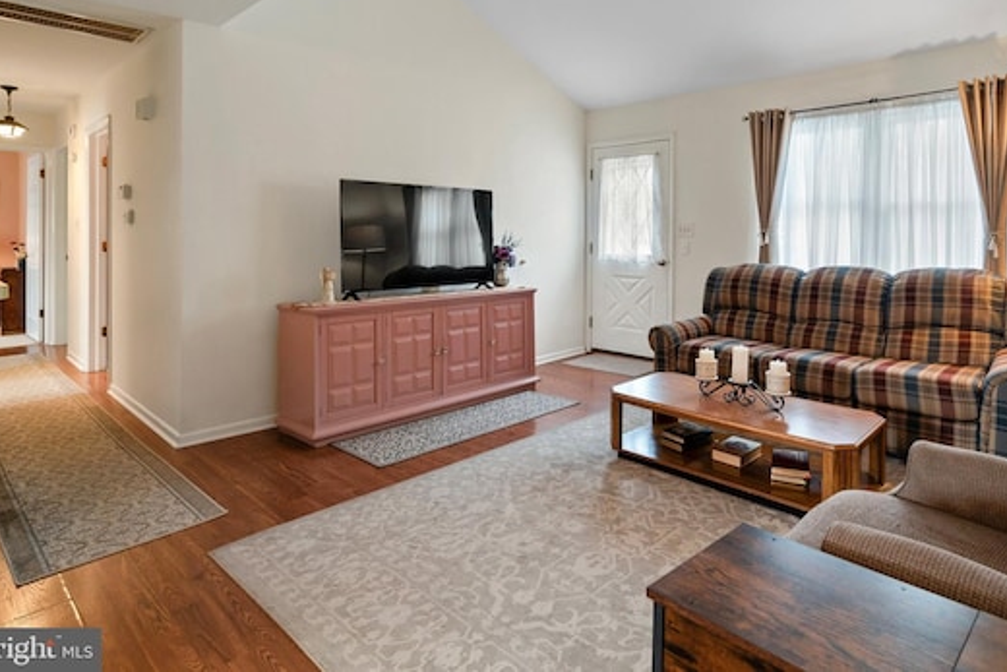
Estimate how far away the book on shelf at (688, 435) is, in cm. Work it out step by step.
Endpoints: (657, 435), (712, 435)
Physical size ≈ 28.3 cm
Size in pixels = 712 - 657 = 55 px
Focal length ≈ 590 px
Distance from the camera = focal length * physical size / size in pixels = 590 * 28.3 / 55 = 303.6 cm
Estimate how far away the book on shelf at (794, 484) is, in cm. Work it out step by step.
Endpoints: (769, 483), (820, 485)
Physical size ≈ 22.3 cm
Size in pixels = sqrt((820 - 769)^2 + (485 - 483)^2) = 51 px
Distance from the camera = focal length * physical size / size in pixels = 590 * 22.3 / 51 = 258.0 cm
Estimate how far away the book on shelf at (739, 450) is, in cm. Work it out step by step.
Endpoints: (713, 445), (758, 458)
Physical size ≈ 22.8 cm
Size in pixels = sqrt((758 - 713)^2 + (458 - 445)^2) = 47 px
Distance from the camera = focal length * physical size / size in pixels = 590 * 22.8 / 47 = 286.2 cm
